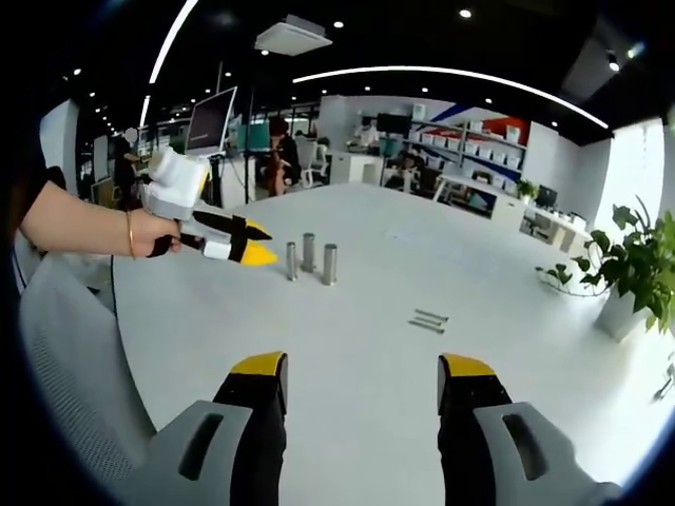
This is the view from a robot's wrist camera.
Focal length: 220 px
Estimate, in the real 3D scene, the distance from the surface at [503, 140] to the surface at [438, 172]. [m] Reply in plain English.
Answer:
The surface at [438, 172] lies at a distance from the surface at [503, 140] of about 1.75 m.
Estimate, in the real 3D scene, the distance from the surface at [181, 313] to the surface at [200, 284]. [m] Reply in plain English.
Answer:
The surface at [200, 284] lies at a distance from the surface at [181, 313] of about 0.07 m.
Estimate, in the real 3D scene, the distance from the surface at [512, 173] to the surface at [473, 125]. [m] Reply in plain English.
Answer:
The surface at [473, 125] lies at a distance from the surface at [512, 173] of about 1.34 m.
